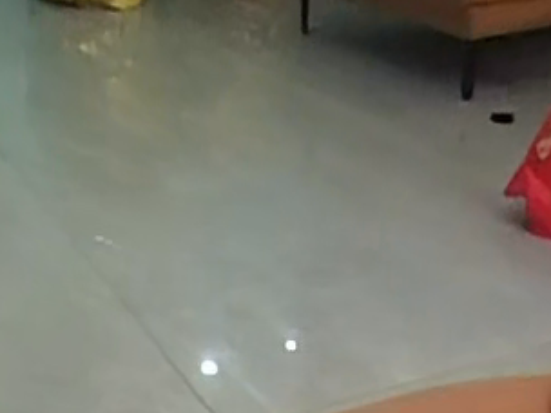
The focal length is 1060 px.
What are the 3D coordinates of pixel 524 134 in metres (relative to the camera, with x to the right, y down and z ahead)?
(0.524, -0.148, 2.291)

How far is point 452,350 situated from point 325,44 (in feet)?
3.837

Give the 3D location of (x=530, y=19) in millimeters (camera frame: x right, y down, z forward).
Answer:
(553, -405, 2389)

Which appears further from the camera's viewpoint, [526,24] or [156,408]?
[526,24]

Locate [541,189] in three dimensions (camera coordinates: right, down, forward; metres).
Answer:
(0.416, -0.025, 1.699)

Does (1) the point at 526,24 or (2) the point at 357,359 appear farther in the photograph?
(1) the point at 526,24

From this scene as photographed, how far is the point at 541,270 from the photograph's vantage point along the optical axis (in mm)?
1488

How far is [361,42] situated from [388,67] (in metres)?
0.079

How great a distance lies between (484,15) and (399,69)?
0.688 feet

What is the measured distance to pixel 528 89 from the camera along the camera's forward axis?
239.9 centimetres

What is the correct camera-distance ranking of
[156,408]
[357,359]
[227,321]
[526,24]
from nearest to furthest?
[156,408]
[357,359]
[227,321]
[526,24]

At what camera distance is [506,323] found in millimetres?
1417

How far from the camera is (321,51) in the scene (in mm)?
2384

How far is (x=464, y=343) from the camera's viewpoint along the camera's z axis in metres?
1.400

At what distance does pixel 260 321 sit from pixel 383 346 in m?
0.372

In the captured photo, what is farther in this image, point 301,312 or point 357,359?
point 301,312

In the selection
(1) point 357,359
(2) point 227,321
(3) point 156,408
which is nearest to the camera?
(3) point 156,408

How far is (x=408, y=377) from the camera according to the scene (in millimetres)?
1354

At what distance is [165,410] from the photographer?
120.6cm

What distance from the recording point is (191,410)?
47.33 inches

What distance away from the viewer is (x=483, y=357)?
1.406 m

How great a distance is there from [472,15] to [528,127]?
267 millimetres

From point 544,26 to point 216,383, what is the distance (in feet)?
4.780
